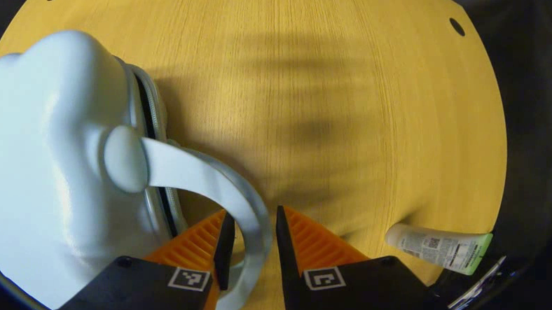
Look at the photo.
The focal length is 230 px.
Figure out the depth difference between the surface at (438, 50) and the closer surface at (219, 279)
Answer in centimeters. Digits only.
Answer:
20.8
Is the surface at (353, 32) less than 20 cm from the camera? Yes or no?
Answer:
No
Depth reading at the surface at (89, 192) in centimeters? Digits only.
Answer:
6.9
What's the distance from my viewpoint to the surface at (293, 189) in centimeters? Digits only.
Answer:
22.8
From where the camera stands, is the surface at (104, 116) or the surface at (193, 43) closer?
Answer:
surface at (104, 116)
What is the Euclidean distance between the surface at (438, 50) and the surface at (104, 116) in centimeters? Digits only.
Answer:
47.9
